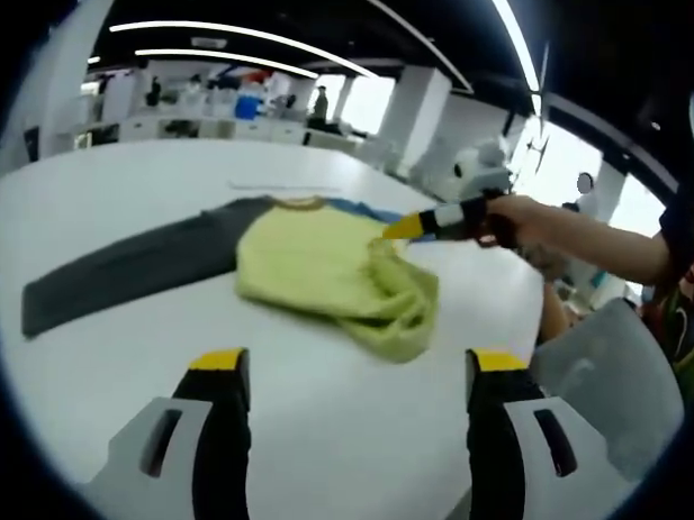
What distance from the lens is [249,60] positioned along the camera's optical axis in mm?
4022

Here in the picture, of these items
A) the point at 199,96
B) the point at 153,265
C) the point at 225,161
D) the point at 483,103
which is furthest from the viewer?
the point at 483,103

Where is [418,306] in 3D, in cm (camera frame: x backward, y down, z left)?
(-22.6, 4.6, -7.1)

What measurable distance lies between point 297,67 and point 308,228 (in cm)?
682.2

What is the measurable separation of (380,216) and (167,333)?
1.548 feet

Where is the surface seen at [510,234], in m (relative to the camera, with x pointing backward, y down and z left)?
(-0.259, -0.032, -0.214)

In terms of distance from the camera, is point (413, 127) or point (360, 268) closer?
point (360, 268)

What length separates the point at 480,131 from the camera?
3.618m

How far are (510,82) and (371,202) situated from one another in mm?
4154

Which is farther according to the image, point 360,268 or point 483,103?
point 483,103

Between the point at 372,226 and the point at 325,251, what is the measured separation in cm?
16.1

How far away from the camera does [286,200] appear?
0.457m

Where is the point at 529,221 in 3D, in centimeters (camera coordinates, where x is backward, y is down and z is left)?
(-23.5, -4.7, -23.0)

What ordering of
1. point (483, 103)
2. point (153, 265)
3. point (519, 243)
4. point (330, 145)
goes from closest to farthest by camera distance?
point (153, 265) → point (519, 243) → point (330, 145) → point (483, 103)

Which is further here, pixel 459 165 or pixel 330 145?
pixel 330 145

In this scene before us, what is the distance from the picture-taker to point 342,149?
8.932 ft

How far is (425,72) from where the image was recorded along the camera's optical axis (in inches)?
124.89

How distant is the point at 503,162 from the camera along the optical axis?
0.796 feet

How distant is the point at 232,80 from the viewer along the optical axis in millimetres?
4233

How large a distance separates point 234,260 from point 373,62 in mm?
5535

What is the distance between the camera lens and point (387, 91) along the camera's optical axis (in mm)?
4284

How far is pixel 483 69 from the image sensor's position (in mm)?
2509

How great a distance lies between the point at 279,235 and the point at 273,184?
0.805ft
